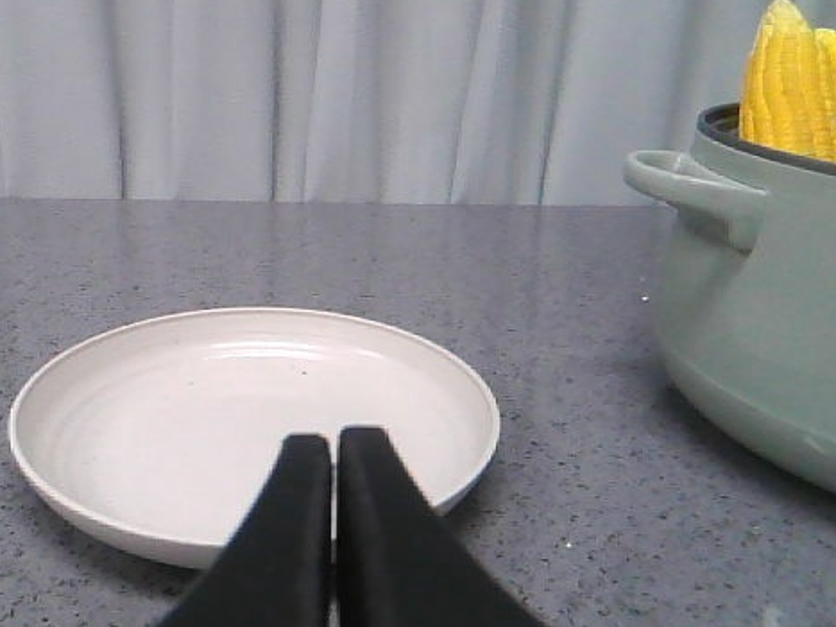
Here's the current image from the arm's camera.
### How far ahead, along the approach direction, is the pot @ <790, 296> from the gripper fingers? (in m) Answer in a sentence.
The fingertips would draw even with the pot @ <790, 296> after a forward move of 0.201m.

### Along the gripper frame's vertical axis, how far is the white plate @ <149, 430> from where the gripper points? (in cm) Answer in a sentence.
For the arm to point straight at the white plate @ <149, 430>, its up/down shift in the gripper's own frame is 13.3cm down.

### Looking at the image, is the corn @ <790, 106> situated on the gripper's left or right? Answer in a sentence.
Relative to my fingers, the corn @ <790, 106> is on my right.

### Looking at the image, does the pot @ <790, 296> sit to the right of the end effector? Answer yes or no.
Yes

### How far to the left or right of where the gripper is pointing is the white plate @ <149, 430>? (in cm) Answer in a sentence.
Compared with the fingertips, the white plate @ <149, 430> sits off to the side by 7.1cm left.

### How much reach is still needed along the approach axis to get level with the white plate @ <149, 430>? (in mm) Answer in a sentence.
The approach-axis offset between the TCP and the white plate @ <149, 430> is 228mm.

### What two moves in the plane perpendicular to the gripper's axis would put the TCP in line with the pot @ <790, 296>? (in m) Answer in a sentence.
Aligning the claw with the pot @ <790, 296> in gripper coordinates takes 0.176m right and 0.060m down.

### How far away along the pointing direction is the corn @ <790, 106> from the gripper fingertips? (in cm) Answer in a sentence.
For the fingertips to be even with the corn @ <790, 106>, the arm must advance 29.6cm.

